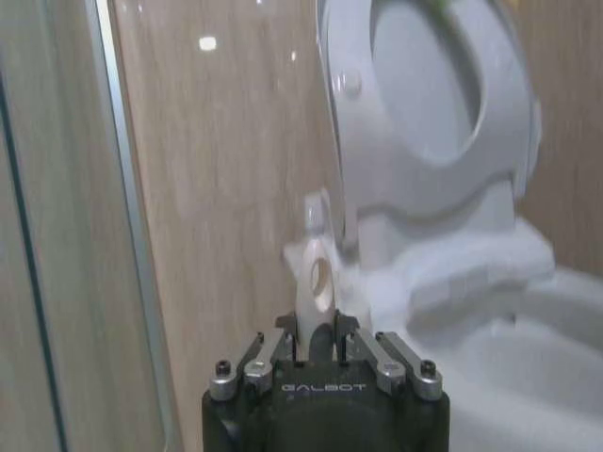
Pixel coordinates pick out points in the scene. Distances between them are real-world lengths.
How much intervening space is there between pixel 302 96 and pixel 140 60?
42.1 centimetres

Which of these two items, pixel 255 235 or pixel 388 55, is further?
pixel 255 235

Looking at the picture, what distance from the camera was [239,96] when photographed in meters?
0.819

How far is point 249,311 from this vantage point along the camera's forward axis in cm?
81.4

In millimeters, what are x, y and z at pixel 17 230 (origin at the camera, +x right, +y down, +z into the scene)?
(-352, 1, 375)

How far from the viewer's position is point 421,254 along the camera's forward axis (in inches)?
21.97

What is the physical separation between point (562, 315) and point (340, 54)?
498 mm

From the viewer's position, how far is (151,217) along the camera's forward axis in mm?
783

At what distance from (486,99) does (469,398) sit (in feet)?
1.376

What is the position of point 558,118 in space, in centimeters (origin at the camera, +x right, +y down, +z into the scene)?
(68.3, -22.2, 80.2)

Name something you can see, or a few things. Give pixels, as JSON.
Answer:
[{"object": "toilet brush", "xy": [317, 282]}]

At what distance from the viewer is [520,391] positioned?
0.516m

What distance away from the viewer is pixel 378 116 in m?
0.510

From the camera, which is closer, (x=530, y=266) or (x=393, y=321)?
(x=393, y=321)

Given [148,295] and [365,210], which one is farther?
[148,295]

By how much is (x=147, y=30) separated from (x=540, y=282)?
95.9 centimetres

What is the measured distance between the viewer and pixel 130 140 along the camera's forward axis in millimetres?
762

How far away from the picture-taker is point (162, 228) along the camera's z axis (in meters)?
0.785
